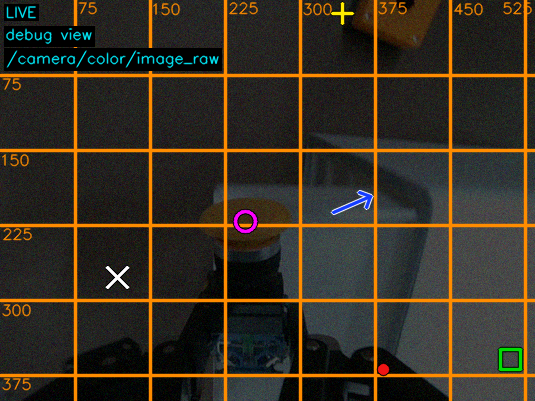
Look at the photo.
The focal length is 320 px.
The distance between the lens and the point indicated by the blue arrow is 23cm.
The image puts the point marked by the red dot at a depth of 10cm.
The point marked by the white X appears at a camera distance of 49cm.
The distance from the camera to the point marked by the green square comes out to 25cm.
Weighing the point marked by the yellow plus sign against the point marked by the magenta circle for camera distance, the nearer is the point marked by the magenta circle.
